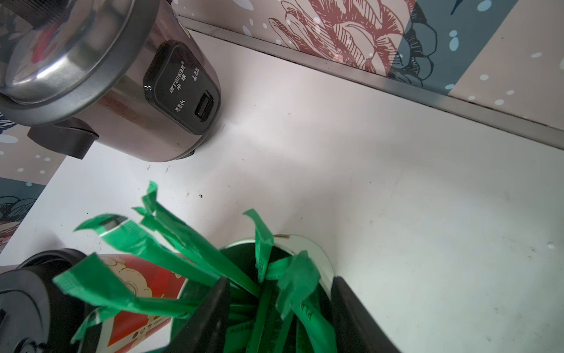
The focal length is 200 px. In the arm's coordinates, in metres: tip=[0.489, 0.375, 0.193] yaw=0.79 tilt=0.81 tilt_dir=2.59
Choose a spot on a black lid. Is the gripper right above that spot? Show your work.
Black lid: at (50, 320)
Spot straight below the gripper: (312, 260)
Offset right in the image: about -0.129 m
Offset up in the image: about -0.020 m
Image right, in the arm's axes = (cos(yaw), sin(yaw)) = (cos(0.79), sin(0.79)) = (0.704, 0.710)
Image up, in the arm's axes = (-sin(yaw), cos(yaw)) = (-0.710, 0.704)
Move = offset right * image right + offset up * image up = -0.129 * (0.704, 0.710) + (-0.020) * (-0.710, 0.704) = (-0.077, -0.106) m
Goal = tip + move = (0.489, 0.375) + (-0.077, -0.106) = (0.412, 0.269) m
Distance to move = sqrt((-0.077)^2 + (-0.106)^2) = 0.131 m
Lined up (within 0.02 m)? 0.131 >= 0.02, so no
